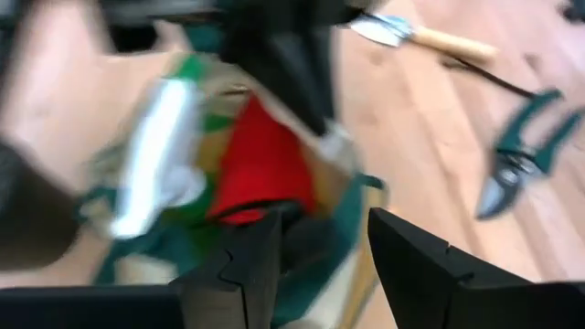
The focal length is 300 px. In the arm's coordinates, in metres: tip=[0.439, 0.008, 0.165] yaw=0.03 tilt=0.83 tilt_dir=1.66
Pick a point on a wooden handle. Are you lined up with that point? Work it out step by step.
Wooden handle: pixel (458, 46)
Spot straight below the gripper: (319, 277)
Error right in the picture ≈ 0.166 m
Error up in the picture ≈ 0.242 m
Picture right, in the arm's axes = (cos(yaw), sin(yaw)) = (cos(0.03), sin(0.03)) = (1.000, 0.030)
Picture up, in the arm's axes = (-sin(yaw), cos(yaw)) = (-0.030, 1.000)
Move = error right · picture right + error up · picture up = 0.166 · (1.000, 0.030) + 0.242 · (-0.030, 1.000) = (0.159, 0.247) m
New position = tip + move = (0.439, 0.008) + (0.159, 0.247) = (0.598, 0.255) m
Distance to move = √(0.159² + 0.247²) = 0.294 m
Lined up (within 0.02 m)? 0.294 ≥ 0.02, so no
